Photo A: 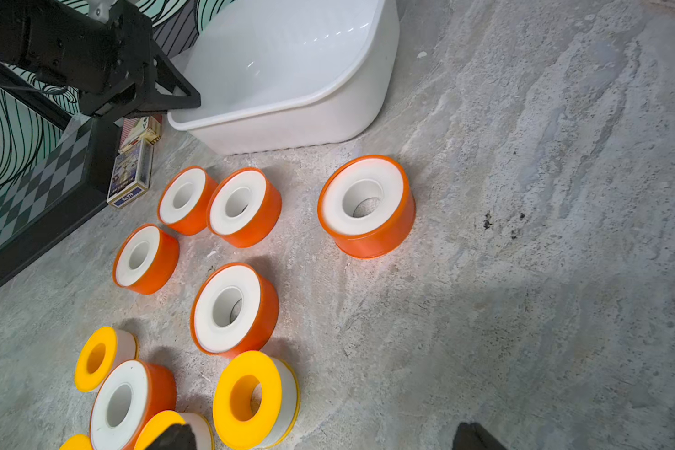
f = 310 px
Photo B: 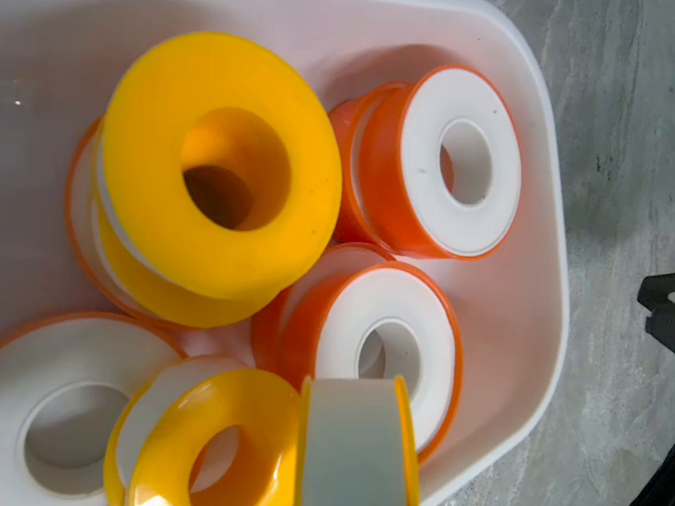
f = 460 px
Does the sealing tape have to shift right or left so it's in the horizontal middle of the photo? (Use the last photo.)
right
